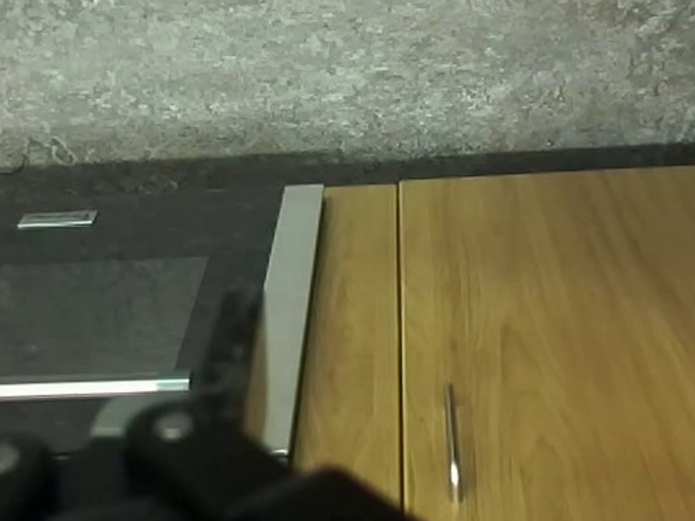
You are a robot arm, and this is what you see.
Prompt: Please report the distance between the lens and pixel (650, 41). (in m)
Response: About 1.23 meters

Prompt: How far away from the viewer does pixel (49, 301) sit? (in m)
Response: About 0.98 meters

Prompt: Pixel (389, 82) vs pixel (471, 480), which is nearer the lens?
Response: Pixel (471, 480)

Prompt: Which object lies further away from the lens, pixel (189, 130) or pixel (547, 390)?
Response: Pixel (189, 130)

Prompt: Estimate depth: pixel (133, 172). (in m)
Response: About 1.37 meters

